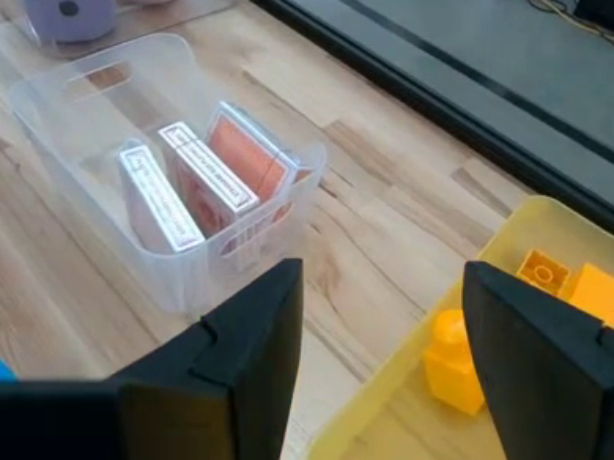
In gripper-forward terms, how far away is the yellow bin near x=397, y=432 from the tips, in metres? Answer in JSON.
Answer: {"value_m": 0.141}
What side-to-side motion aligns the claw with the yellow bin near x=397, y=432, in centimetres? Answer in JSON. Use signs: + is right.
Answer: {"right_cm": 2.6}
